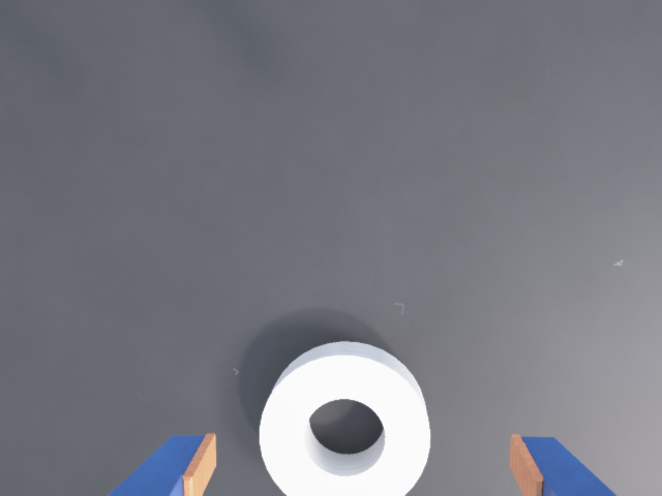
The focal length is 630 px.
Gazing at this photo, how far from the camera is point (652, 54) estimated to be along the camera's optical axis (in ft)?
0.770

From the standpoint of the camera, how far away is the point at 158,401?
0.268 m

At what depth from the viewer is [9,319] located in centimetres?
26.8

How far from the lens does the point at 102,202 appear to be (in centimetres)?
25.8

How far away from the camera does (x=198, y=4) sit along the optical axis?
245 mm

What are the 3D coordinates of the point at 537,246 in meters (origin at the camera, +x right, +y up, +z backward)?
(0.083, 0.001, -0.248)

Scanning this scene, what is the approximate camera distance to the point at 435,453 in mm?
262

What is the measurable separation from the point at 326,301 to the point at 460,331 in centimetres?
5.7

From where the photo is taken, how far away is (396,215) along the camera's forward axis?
25.0cm

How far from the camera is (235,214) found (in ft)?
0.837

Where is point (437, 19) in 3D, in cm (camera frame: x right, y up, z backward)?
(4.1, 8.8, -23.9)

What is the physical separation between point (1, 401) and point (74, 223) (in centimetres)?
8.4

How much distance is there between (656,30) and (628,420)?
156mm

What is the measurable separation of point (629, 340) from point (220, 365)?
0.169 meters

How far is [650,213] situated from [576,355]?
6.4 centimetres

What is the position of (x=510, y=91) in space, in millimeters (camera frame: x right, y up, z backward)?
(70, 61, -241)

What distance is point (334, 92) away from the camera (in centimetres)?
24.6
